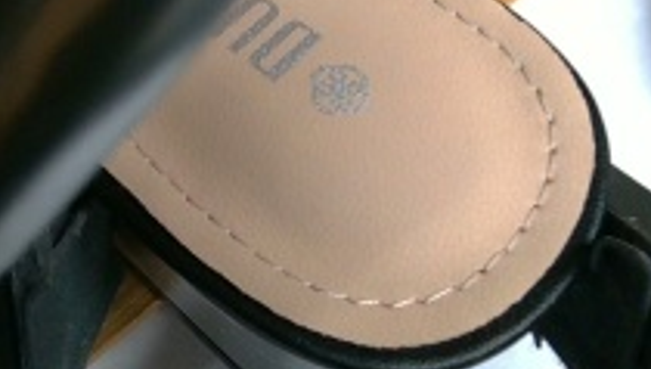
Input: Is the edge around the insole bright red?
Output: No, the edge around the insole is black.
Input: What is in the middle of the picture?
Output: It is a shoe, seen from above with its tan insole showing.
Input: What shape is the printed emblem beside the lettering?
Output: The printed emblem is round.
Input: So how far is the beige insole at (373, 134) from pixel (193, 224) (meters)? A rough figure will do.
Output: 0.02
Input: nearer the camera? pixel (196, 345) or the beige insole at (373, 134)
Output: beige insole at (373, 134)
